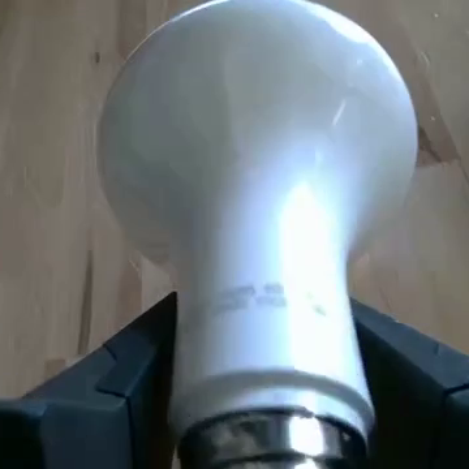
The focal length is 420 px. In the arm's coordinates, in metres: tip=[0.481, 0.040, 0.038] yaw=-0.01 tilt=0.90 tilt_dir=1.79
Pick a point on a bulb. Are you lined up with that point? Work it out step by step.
Bulb: at (258, 124)
Where the gripper would land if lowered straight down: (259, 307)
Error right in the picture ≈ 0.010 m
Error up in the picture ≈ 0.022 m
Picture right, in the arm's axes = (cos(yaw), sin(yaw)) = (cos(-0.01), sin(-0.01)) = (1.000, -0.010)
Picture up, in the arm's axes = (-sin(yaw), cos(yaw)) = (0.010, 1.000)
Move = error right · picture right + error up · picture up = 0.010 · (1.000, -0.010) + 0.022 · (0.010, 1.000) = (0.010, 0.022) m
Goal = tip + move = (0.481, 0.040) + (0.010, 0.022) = (0.491, 0.062) m
Length of the move = √(0.010² + 0.022²) = 0.024 m
Lined up (within 0.02 m)? 0.024 ≥ 0.02, so no
